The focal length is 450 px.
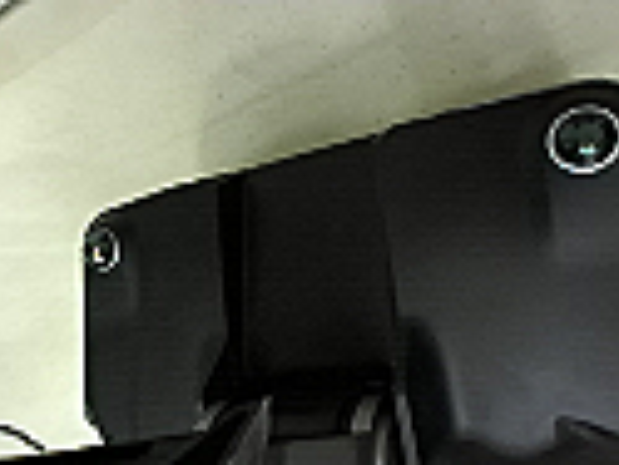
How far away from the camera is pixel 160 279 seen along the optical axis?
536mm

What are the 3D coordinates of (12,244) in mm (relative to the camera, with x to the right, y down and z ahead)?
(-689, 29, 1092)

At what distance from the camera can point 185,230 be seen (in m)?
0.526

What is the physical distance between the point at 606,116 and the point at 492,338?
0.644ft

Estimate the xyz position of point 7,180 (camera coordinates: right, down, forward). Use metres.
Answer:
(-0.704, -0.122, 1.099)

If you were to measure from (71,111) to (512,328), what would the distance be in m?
0.993

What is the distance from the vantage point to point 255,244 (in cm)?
52.2

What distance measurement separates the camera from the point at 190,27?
86.2 centimetres

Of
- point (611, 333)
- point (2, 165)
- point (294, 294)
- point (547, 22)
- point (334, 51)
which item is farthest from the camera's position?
point (2, 165)

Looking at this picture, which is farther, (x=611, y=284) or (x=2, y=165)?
(x=2, y=165)

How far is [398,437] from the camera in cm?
34.9

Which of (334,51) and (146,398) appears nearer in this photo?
(146,398)

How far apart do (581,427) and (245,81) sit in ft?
2.543

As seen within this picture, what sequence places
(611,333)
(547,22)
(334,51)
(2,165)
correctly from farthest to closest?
(2,165)
(334,51)
(547,22)
(611,333)

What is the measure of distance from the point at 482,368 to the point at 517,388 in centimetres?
3.0

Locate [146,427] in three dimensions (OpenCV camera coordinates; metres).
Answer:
(-0.183, 0.221, 0.518)

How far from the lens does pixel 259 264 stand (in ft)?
1.684

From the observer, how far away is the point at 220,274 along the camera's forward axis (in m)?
0.497

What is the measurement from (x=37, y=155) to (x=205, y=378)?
0.824 metres

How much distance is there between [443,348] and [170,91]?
2.415 ft

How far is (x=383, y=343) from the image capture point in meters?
0.422

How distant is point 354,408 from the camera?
350mm
